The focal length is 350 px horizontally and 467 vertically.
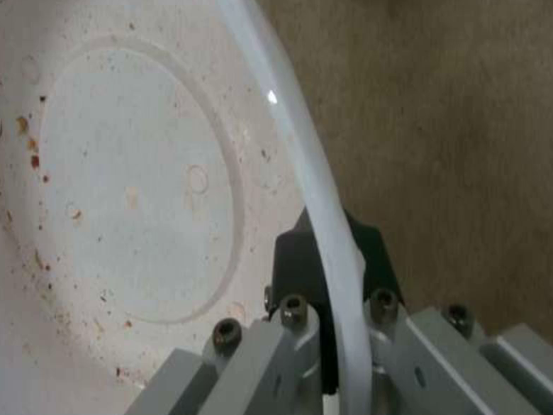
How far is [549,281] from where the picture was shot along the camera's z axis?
2.034ft

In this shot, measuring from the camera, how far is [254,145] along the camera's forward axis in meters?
0.140

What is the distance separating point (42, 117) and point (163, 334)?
0.322ft

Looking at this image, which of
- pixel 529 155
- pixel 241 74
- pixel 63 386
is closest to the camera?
pixel 241 74

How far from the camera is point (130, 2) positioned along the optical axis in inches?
5.57

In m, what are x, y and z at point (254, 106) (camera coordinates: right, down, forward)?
(-0.008, -0.030, 0.136)

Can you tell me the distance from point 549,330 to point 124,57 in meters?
0.795

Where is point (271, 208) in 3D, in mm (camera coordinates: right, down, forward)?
(-2, 0, 143)

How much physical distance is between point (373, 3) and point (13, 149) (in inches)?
25.45

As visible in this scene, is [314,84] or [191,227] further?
[314,84]

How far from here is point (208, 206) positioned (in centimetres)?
15.3

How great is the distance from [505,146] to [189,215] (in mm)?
655

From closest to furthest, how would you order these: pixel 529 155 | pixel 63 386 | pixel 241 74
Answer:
pixel 241 74 → pixel 63 386 → pixel 529 155

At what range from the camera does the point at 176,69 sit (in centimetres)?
14.5

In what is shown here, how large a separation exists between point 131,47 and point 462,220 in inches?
26.28

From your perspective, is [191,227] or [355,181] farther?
[355,181]

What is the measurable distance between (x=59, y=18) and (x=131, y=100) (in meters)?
0.041

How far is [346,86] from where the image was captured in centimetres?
70.2

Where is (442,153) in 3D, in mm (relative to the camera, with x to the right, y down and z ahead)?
(322, -78, 653)

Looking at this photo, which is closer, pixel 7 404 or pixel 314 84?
pixel 7 404

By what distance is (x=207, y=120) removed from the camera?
0.479 feet

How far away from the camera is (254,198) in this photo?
145 millimetres

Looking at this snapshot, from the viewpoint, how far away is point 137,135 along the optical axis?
156 millimetres
